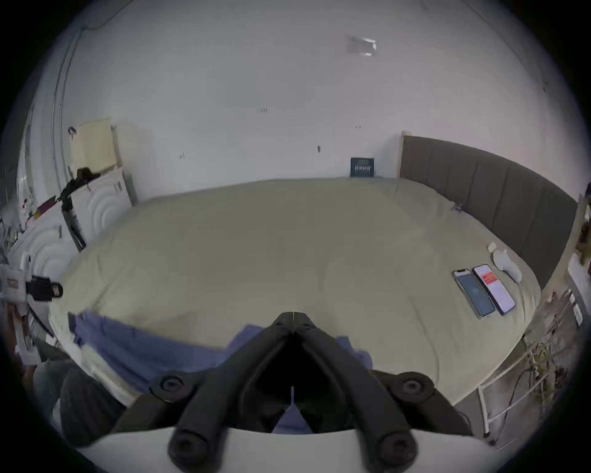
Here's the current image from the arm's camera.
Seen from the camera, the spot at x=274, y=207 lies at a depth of 67 cm.
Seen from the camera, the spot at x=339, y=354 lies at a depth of 6 cm.
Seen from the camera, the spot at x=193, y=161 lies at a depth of 106 cm.
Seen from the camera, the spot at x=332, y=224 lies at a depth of 53 cm.
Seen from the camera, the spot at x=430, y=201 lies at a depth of 61 cm.
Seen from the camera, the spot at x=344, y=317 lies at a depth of 27 cm.
